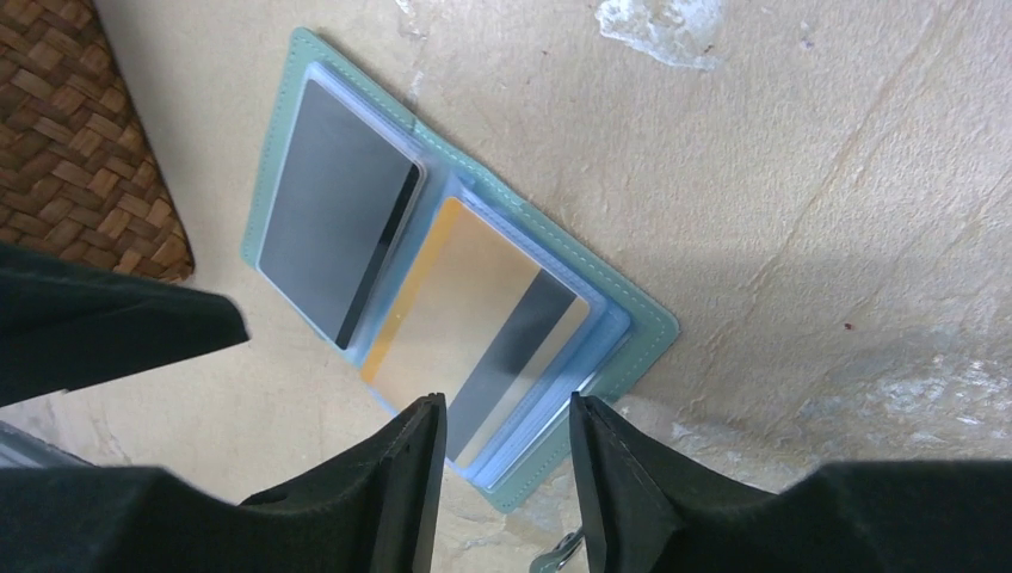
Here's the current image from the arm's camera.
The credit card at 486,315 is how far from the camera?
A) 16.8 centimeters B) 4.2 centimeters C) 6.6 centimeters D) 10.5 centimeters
A

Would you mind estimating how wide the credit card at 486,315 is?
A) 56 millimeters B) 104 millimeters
A

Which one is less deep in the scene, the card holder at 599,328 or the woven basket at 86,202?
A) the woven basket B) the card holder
B

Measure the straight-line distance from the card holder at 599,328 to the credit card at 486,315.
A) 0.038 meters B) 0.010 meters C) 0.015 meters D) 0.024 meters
A

